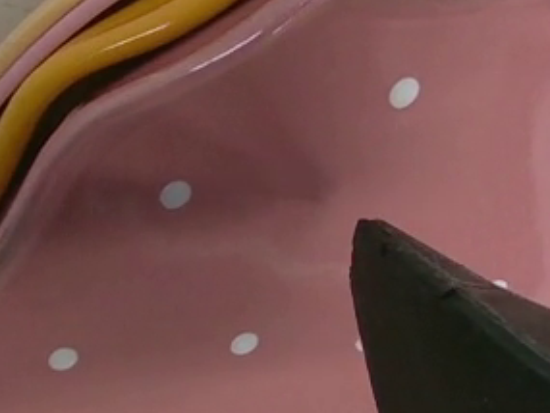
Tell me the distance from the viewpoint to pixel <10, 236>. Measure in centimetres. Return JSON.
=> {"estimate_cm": 13}
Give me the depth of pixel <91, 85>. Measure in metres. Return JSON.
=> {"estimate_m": 0.13}
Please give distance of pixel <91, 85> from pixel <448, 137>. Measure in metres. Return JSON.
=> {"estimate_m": 0.07}
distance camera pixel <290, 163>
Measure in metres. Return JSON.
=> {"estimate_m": 0.16}
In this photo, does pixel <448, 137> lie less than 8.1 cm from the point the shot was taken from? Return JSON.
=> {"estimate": false}
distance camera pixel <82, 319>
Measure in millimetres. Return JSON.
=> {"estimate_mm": 160}
